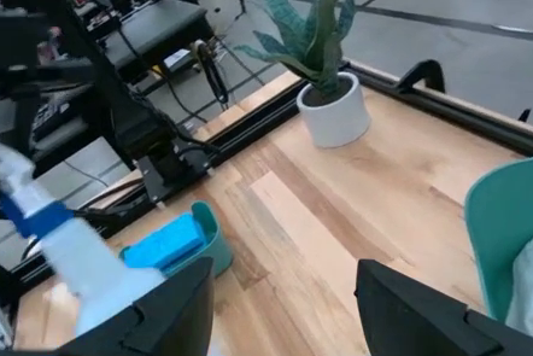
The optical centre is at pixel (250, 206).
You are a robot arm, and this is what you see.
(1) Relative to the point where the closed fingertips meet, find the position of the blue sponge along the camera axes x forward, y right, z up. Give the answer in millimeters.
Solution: (393, -129, -39)
